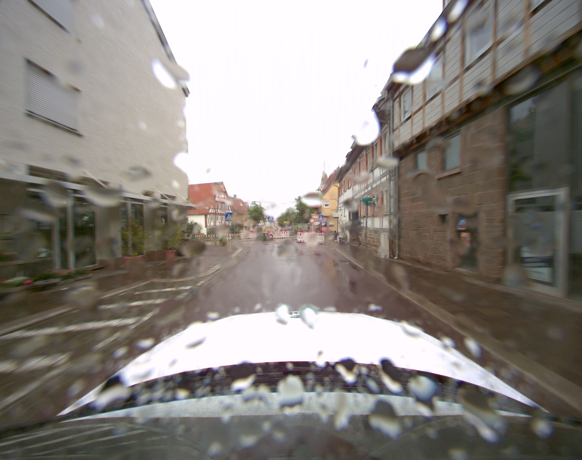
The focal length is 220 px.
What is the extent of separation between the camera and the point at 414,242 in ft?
28.6

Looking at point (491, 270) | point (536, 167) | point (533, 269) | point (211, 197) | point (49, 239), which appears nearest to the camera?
point (533, 269)

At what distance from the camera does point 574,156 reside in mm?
4016

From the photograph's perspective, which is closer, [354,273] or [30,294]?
[30,294]

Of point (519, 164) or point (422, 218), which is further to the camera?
point (519, 164)

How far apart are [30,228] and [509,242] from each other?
11.5m

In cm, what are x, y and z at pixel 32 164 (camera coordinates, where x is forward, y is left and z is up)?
(543, 654, 158)

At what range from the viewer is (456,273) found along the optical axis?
6.66 metres

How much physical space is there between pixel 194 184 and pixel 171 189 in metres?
41.6

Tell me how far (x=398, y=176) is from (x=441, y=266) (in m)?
4.36

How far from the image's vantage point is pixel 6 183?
492cm

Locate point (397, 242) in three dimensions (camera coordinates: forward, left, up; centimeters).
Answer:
(982, -463, -61)

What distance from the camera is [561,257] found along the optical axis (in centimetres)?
419

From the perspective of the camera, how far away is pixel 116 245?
7.87 m

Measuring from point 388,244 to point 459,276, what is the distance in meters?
4.15

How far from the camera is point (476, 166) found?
5848mm

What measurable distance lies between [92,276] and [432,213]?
11.1 m

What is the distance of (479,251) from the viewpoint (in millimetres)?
5796

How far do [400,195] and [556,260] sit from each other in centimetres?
586

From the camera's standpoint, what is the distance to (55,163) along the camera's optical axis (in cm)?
593

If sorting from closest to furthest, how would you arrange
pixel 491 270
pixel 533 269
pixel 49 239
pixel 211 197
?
pixel 533 269 → pixel 491 270 → pixel 49 239 → pixel 211 197

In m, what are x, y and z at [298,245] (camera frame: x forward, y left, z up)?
(19.27, -0.28, -1.43)

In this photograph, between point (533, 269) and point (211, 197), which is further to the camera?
point (211, 197)
